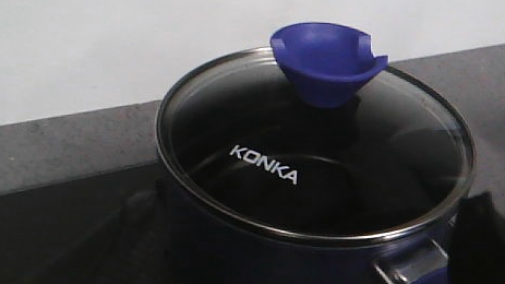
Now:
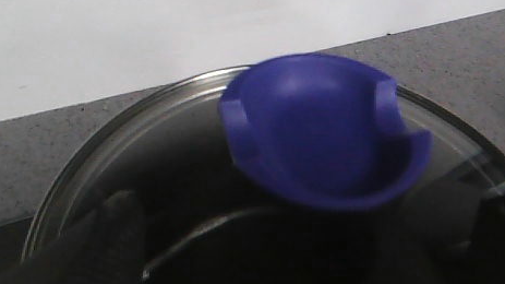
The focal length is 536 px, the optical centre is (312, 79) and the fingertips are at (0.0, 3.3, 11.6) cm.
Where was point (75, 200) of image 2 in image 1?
[174, 115]
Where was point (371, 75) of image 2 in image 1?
[356, 34]
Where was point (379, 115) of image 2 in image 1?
[360, 51]
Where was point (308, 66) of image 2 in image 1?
[320, 28]
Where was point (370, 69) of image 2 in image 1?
[356, 29]
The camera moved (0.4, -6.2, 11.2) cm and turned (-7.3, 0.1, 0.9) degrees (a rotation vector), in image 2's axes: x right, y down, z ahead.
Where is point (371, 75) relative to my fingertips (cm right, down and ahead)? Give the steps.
Match in image 1: (356, 34)
Lens distortion: small
Without the rotation = (356, 34) rotated by (7.3, -0.1, -0.9) degrees = (355, -37)
Disparity in y = -37 - 75 = -112 px
Pixels from centre = -37 - 79 = -116 px
Depth = (focal length × move down - pixels from centre × move ahead) / disparity = (536 × (-6.2) - (-116) × 11.2) / (-112) = (-3323.2 - (-1299.2)) / (-112) = -2024 / (-112) = 18.1 cm
Right of the camera = (x - centre x) × depth / focal length = (371 - 312) × 18.1 / 536 = 2.0 cm
Down from the camera = (y - centre y) × depth / focal length = (75 - 79) × 18.1 / 536 = -0.1 cm
Offset = (right, down, depth) - fingertips = (2.0, -0.1, 18.1) - (0.0, 3.3, 11.6) = (2.0, -3.4, 6.5) cm
If I closed now, would that point be between the fingertips? no
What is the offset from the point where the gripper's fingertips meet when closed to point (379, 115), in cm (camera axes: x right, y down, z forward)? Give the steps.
Match in image 1: (360, 51)
Lens distortion: small
Without the rotation = (360, 51) rotated by (7.3, -0.1, -0.9) degrees = (359, -19)
Disparity in y = -19 - 115 = -134 px
Pixels from centre = -19 - 79 = -98 px
Depth = (focal length × move down - pixels from centre × move ahead) / disparity = (536 × (-6.2) - (-98) × 11.2) / (-134) = (-3323.2 - (-1097.6)) / (-134) = -2225.6 / (-134) = 16.6 cm
Right of the camera = (x - centre x) × depth / focal length = (379 - 312) × 16.6 / 536 = 2.1 cm
Down from the camera = (y - centre y) × depth / focal length = (115 - 79) × 16.6 / 536 = 1.1 cm
Offset = (right, down, depth) - fingertips = (2.1, 1.1, 16.6) - (0.0, 3.3, 11.6) = (2.1, -2.2, 5.0) cm
If I closed now, would that point be between the fingertips? no
